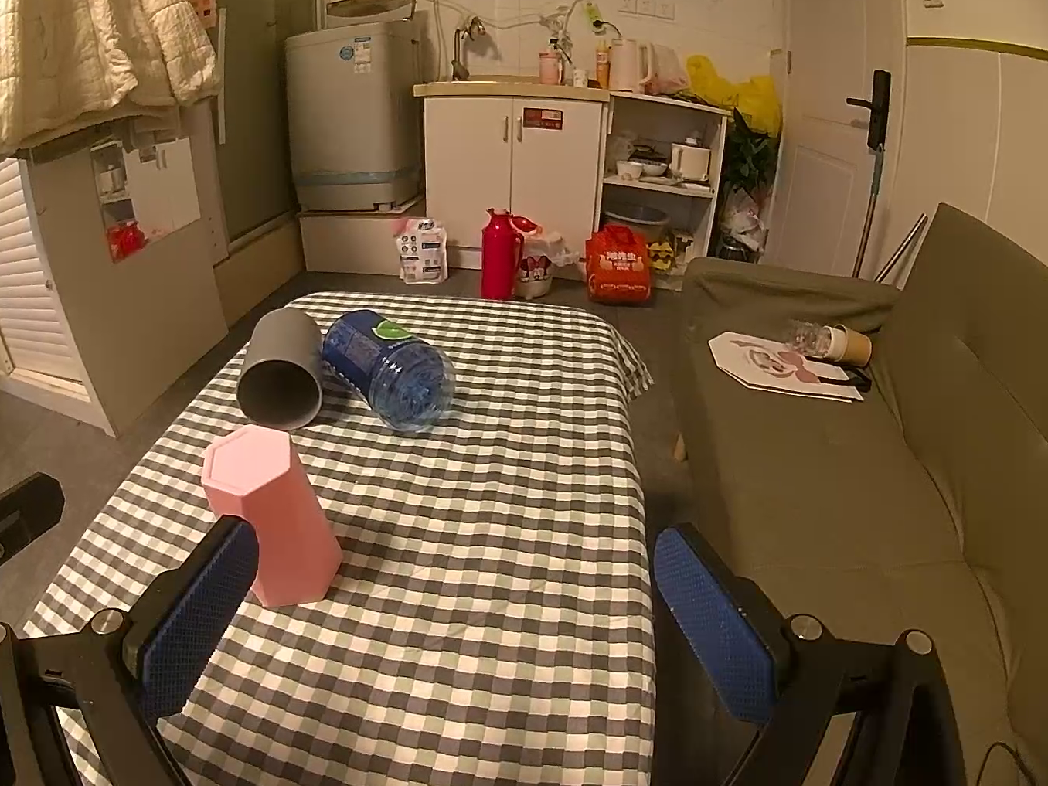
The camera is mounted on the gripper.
Operator: Between the blue plastic bottle at (405, 379) and the grey round cup at (280, 375), which is further from where the shot was taken?
Robot: grey round cup
Operator: The blue plastic bottle at (405, 379) less wide than 13 cm? True or false?
Robot: True.
Operator: How long is the blue plastic bottle at (405, 379), in cm?
Robot: 12.2
Operator: From where this photo was taken, how far away is the pink cup at (255, 477), in cm?
Robot: 21.1
